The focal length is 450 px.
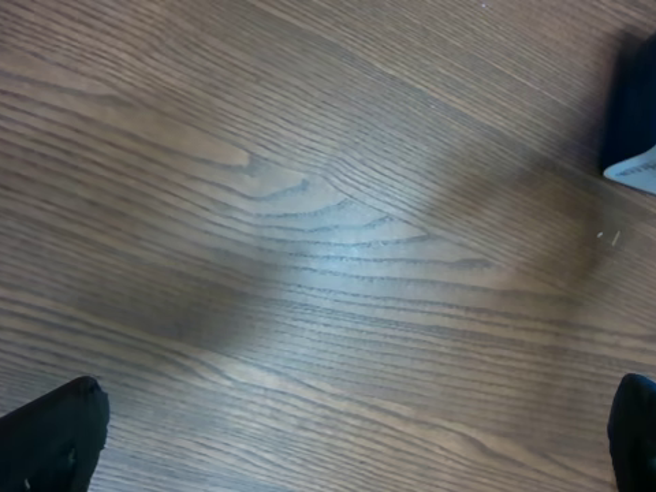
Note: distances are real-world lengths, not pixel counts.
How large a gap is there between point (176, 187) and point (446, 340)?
207mm

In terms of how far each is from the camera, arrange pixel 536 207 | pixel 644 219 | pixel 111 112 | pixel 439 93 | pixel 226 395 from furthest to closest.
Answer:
pixel 644 219, pixel 536 207, pixel 439 93, pixel 226 395, pixel 111 112

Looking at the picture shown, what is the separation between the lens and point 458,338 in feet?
1.039

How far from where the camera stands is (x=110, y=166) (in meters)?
0.257

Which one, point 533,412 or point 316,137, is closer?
point 316,137

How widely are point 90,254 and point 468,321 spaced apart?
0.250 metres

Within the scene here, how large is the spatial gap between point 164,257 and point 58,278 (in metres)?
0.057

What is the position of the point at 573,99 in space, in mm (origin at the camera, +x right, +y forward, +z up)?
(190, 336, 114)

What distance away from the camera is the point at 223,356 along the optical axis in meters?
0.276

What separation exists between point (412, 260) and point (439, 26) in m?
0.164

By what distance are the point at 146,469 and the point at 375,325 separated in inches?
6.49

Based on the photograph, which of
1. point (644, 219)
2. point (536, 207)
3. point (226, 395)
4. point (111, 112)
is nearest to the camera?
point (111, 112)

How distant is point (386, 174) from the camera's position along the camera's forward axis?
0.299m

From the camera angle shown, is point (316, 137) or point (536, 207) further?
point (536, 207)

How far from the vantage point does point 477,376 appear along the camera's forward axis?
322 millimetres

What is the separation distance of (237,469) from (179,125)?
21.5 cm

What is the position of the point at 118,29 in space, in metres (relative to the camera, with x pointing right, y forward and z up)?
(-0.120, 0.256, 0.124)

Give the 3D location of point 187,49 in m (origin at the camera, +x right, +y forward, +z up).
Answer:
(-0.083, 0.266, 0.117)

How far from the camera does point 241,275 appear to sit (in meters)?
0.277

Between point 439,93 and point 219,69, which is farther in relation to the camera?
point 439,93

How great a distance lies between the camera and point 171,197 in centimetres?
26.6

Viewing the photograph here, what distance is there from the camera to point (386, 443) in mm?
305

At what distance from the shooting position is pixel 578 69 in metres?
0.337
